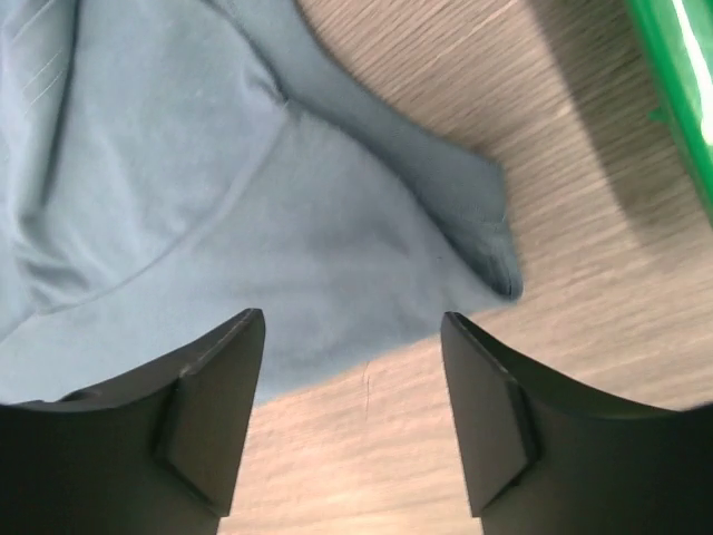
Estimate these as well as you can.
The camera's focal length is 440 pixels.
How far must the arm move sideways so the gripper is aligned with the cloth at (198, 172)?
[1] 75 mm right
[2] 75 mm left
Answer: 2
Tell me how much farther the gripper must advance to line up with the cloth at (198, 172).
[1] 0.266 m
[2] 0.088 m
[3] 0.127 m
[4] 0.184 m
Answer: 2
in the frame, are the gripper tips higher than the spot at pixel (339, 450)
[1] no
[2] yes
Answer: 2
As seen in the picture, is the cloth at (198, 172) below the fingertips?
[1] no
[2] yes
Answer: 1
